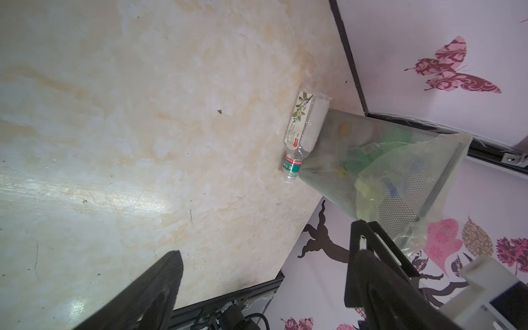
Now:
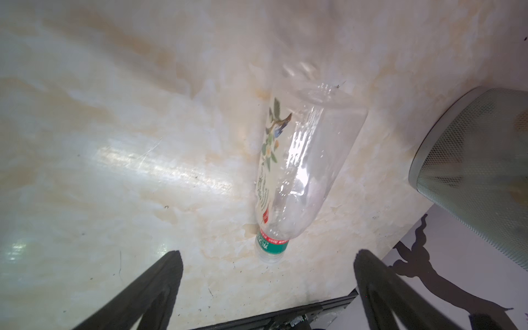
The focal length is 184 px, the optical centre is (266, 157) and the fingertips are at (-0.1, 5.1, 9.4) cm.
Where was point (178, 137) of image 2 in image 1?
[94, 145]
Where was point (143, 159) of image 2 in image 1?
[64, 162]
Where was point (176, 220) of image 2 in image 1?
[94, 212]
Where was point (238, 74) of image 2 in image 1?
[142, 104]
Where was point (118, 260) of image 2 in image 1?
[34, 253]
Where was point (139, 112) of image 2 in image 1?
[61, 128]
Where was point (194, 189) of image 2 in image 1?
[110, 186]
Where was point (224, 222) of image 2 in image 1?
[140, 213]
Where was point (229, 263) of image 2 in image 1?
[150, 251]
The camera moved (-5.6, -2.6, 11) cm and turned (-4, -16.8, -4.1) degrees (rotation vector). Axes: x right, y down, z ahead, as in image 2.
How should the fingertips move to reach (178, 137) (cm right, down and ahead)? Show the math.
In image 1: (94, 145)
Lens distortion: small
With the camera's turn undone = (94, 145) rotated by (4, 16.8, 4.1) degrees = (176, 127)
Shift in y = 127 - 137 = -10 px
Pixels from centre = 127 - 157 = -30 px
Depth = (focal length × move down - pixels from centre × move ahead) / shift = (184 × (-2.6) - (-30) × 11) / (-10) = (-478.4 - (-330)) / (-10) = -148.4 / (-10) = 14.8 cm
Right of the camera = (x - centre x) × depth / focal length = (178 - 266) × 14.8 / 184 = -7.1 cm
Down from the camera = (y - centre y) × depth / focal length = (137 - 157) × 14.8 / 184 = -1.6 cm
Offset = (right, down, depth) - fingertips = (-7.1, -1.6, 14.8) - (-0.1, 5.1, 9.4) = (-7.0, -6.7, 5.4) cm
Between the fingers? no
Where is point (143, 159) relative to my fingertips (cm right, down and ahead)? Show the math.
In image 1: (64, 162)
Lens distortion: small
With the camera's turn undone = (64, 162) rotated by (4, 16.8, 4.1) degrees = (156, 140)
Shift in y = 140 - 159 = -19 px
Pixels from centre = 140 - 157 = -17 px
Depth = (focal length × move down - pixels from centre × move ahead) / shift = (184 × (-2.6) - (-17) × 11) / (-19) = (-478.4 - (-187)) / (-19) = -291.4 / (-19) = 15.3 cm
Right of the camera = (x - centre x) × depth / focal length = (143 - 266) × 15.3 / 184 = -10.2 cm
Down from the camera = (y - centre y) × depth / focal length = (159 - 157) × 15.3 / 184 = 0.2 cm
Offset = (right, down, depth) - fingertips = (-10.2, 0.2, 15.3) - (-0.1, 5.1, 9.4) = (-10.1, -4.9, 5.9) cm
Between the fingers? no
